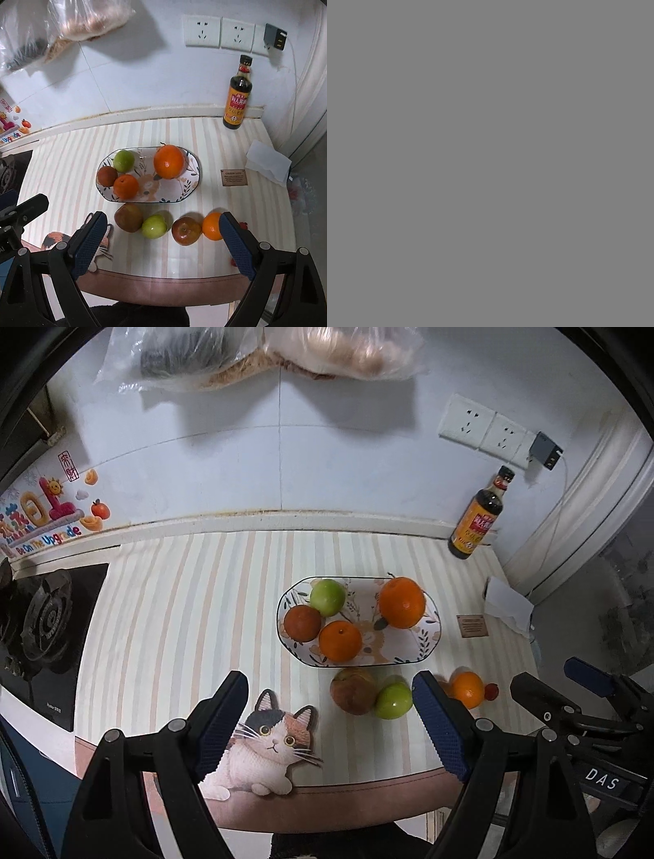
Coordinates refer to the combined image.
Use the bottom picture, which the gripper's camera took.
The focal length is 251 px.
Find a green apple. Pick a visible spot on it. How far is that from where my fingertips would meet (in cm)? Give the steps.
Where the fingertips would meet: pixel (328, 671), depth ~ 13.1 cm
Green apple: pixel (327, 597), depth ~ 37.1 cm
Ahead = object depth - fingertip depth = 37.1 - 13.1 = 24.0 cm
Right of the fingertips ~ -0.2 cm
Down from the fingertips ~ -4.7 cm
Distance = sqrt(ahead**2 + right**2 + down**2) = sqrt(24.0**2 + (-0.2)**2 + (-4.7)**2) = 24.5 cm
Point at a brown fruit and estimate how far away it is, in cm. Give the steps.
Position in the image: (303, 622)
Edge pixels: (284, 616), (319, 631)
Apparent span = sqrt((319 - 284)**2 + (631 - 616)**2) = 38 px
Physical span ~ 5.4 cm
Depth = focal length * physical span / apparent span = 251 * 5.4 / 38 = 35.7 cm
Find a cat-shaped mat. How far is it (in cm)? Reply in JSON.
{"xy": [265, 752], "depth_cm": 30.6}
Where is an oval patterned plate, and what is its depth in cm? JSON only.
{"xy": [429, 642], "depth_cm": 39.2}
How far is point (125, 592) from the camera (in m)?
0.395
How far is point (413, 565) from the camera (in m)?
0.492
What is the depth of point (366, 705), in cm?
30.9
